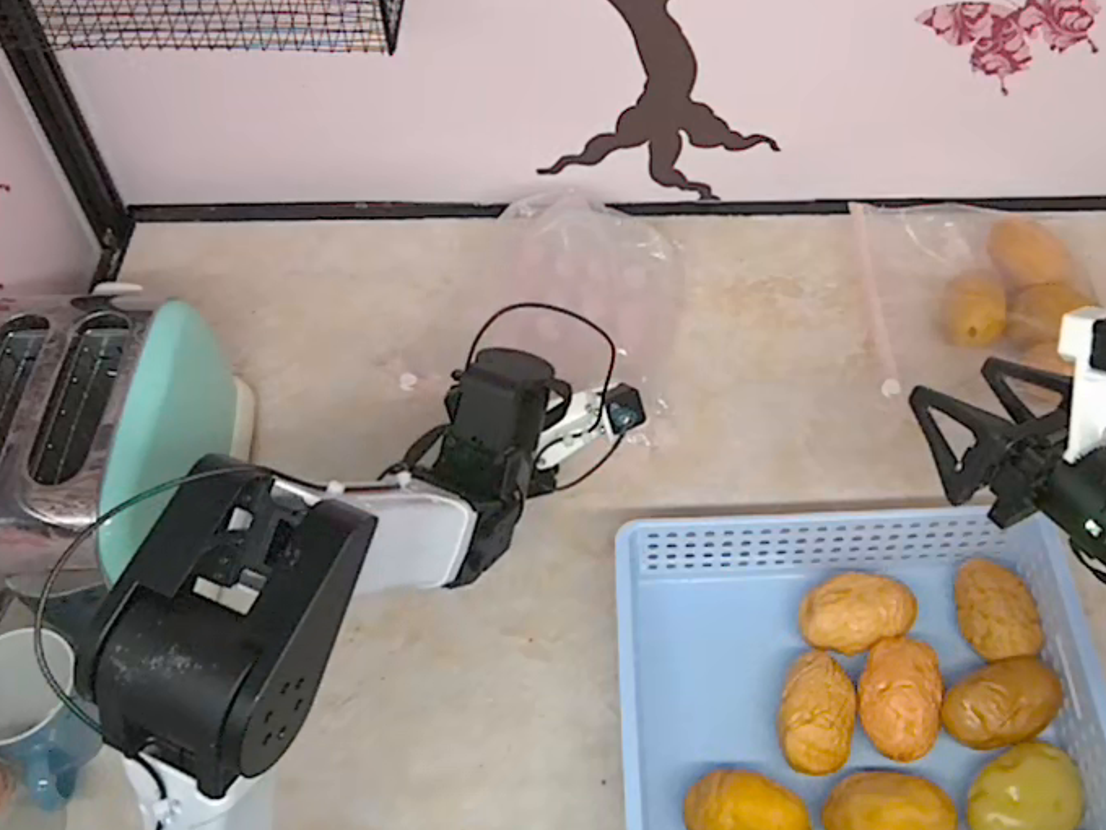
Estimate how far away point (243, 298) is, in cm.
117.2
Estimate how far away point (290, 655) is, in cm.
52.3
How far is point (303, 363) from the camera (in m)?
1.11
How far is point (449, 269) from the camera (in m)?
1.19
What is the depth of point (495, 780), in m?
0.87
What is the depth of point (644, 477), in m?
1.02
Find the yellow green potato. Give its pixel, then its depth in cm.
(1030, 785), 82.2 cm
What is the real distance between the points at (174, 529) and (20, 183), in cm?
70.6
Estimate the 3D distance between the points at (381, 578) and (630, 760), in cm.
25.1
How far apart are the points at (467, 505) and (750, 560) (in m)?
0.30
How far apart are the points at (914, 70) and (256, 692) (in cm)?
89.0
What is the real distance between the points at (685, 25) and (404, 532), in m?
0.64
